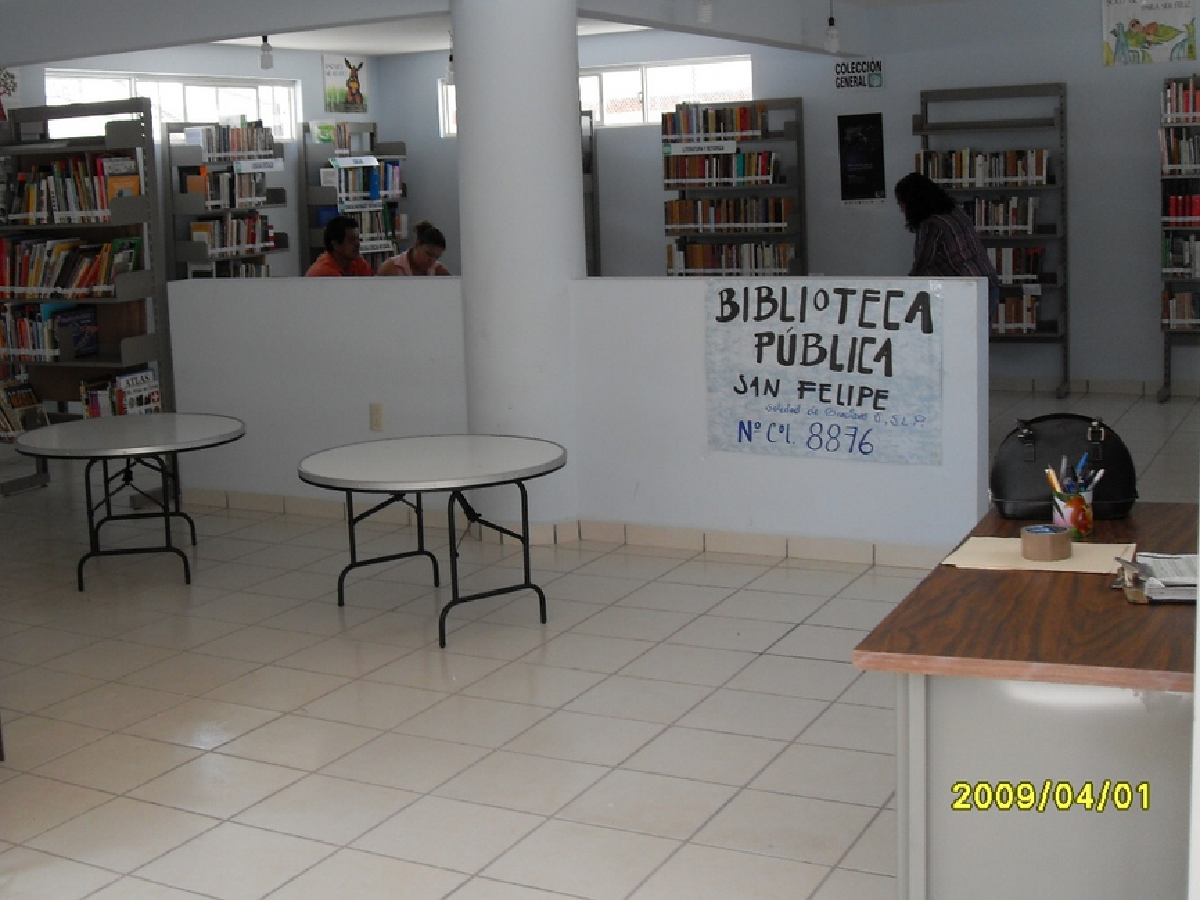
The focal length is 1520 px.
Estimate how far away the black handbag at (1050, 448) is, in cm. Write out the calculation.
Edges: (990, 470), (1135, 470)
Physical size: about 30.1 cm
Apparent size = 1135 - 990 = 145 px
Depth = focal length * physical size / apparent size = 1520 * 30.1 / 145 = 315.5 cm
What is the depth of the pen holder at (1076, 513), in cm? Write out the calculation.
Edges: (1076, 493), (1076, 540)
Physical size: about 9.2 cm
Apparent size = 540 - 493 = 47 px
Depth = focal length * physical size / apparent size = 1520 * 9.2 / 47 = 297.5 cm
